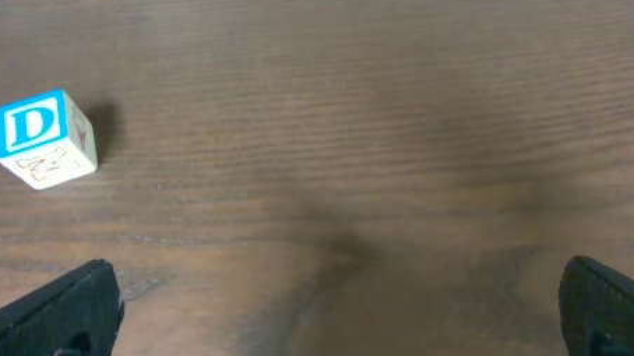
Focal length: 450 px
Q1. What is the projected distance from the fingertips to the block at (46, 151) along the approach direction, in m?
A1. 0.100

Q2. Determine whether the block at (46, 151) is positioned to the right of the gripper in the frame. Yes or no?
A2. No.

